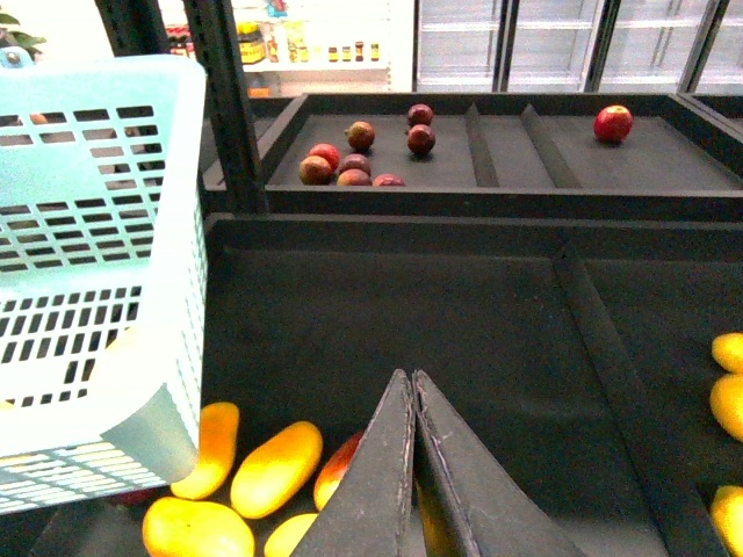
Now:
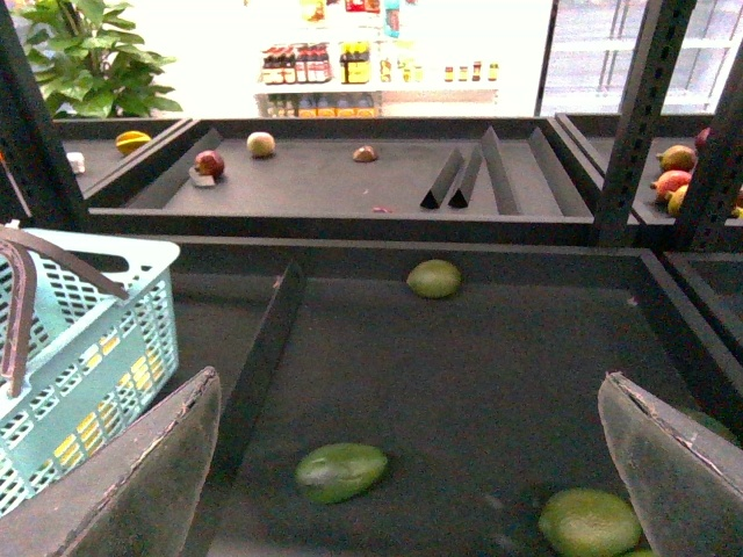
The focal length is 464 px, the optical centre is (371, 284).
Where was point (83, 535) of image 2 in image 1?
on the gripper
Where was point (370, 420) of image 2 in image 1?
hidden
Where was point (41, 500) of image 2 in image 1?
on the gripper
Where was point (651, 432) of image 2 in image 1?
on the gripper
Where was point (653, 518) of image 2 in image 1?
on the gripper
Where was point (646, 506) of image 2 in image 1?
on the gripper
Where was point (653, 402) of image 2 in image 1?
on the gripper
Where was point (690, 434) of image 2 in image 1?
on the gripper
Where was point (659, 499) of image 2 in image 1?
on the gripper
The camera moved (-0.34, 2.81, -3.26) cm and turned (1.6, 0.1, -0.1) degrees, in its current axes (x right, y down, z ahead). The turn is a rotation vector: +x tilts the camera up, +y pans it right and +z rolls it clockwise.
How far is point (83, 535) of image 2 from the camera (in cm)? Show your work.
In image 1: it moves with the camera, so can't triangulate
Depth ≈ 5.9 cm
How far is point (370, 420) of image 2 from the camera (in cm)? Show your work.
In image 1: hidden, so can't triangulate
Depth ≈ 59.4 cm
